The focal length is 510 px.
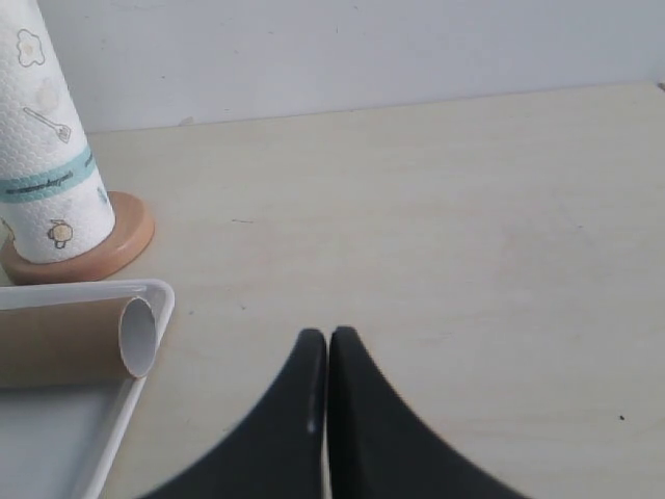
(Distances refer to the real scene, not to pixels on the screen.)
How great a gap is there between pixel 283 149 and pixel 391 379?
1.137ft

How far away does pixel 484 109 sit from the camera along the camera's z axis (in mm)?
622

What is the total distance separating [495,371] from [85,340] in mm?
246

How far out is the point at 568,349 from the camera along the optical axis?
323 millimetres

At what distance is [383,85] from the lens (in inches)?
25.01

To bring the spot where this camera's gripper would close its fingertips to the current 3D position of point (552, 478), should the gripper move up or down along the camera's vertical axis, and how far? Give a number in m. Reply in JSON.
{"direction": "down", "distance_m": 0.094}

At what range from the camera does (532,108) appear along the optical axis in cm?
61.0

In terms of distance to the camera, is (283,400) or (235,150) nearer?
(283,400)

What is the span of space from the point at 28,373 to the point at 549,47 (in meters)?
0.602

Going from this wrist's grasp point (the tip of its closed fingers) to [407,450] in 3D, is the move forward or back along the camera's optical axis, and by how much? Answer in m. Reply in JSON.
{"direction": "back", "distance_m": 0.049}

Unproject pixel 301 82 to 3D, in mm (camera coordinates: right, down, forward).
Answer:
(-36, -181, 637)

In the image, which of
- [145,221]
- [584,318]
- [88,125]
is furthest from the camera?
[88,125]

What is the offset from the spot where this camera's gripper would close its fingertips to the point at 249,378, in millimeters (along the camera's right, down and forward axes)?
(-52, 65, 211)

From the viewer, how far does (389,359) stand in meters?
0.332

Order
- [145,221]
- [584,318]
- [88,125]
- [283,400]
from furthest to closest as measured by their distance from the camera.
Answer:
[88,125] → [145,221] → [584,318] → [283,400]

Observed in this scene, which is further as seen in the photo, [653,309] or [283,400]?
[653,309]

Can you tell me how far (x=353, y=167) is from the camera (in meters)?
0.541

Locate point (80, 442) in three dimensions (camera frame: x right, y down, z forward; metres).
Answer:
(-0.150, 0.128, 0.309)

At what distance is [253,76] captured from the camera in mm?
634

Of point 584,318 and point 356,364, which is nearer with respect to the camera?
point 356,364

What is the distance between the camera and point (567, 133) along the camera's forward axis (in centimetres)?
55.1

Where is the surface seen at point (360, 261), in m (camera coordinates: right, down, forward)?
(0.023, 0.027, 0.415)

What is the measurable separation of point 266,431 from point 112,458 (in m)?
0.268

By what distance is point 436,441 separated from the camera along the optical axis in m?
0.074

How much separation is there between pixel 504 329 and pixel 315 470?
0.302 m

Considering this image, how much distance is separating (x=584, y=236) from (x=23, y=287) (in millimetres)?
450

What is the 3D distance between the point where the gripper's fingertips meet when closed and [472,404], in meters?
0.209
